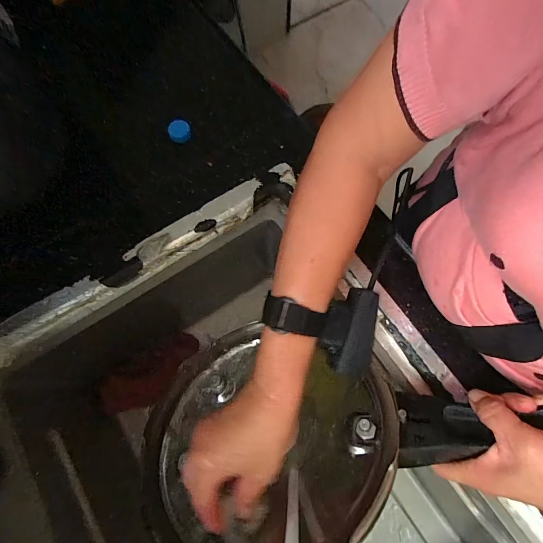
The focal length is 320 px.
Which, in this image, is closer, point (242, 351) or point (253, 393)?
point (253, 393)

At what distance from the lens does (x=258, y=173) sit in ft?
1.397

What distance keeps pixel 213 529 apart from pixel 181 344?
0.318m

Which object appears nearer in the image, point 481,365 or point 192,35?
point 481,365

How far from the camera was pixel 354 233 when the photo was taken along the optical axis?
252 millimetres

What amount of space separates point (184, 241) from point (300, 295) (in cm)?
20.4

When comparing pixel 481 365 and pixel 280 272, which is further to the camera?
pixel 481 365

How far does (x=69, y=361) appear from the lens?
0.473 m

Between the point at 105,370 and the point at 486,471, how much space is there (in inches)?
19.29

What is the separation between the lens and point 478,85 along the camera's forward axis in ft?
0.561

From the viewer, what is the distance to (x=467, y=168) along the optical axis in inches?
9.16

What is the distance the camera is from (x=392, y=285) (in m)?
0.373

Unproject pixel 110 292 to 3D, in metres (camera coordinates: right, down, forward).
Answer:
(-0.191, 0.025, 0.380)

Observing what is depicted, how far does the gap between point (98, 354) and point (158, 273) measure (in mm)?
207

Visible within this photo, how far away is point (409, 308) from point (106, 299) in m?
0.354

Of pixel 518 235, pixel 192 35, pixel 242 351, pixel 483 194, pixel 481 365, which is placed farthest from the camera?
pixel 192 35

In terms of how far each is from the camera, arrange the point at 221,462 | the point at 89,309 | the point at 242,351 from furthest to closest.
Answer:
the point at 242,351, the point at 89,309, the point at 221,462

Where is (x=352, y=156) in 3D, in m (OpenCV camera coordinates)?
(0.059, -0.084, 0.234)

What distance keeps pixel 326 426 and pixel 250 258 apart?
0.338m

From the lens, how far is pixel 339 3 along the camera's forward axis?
65.62 inches

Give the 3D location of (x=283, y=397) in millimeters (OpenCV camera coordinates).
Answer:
(9, 96, 244)

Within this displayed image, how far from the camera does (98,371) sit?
0.491 meters

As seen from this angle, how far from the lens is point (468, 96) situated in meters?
0.177
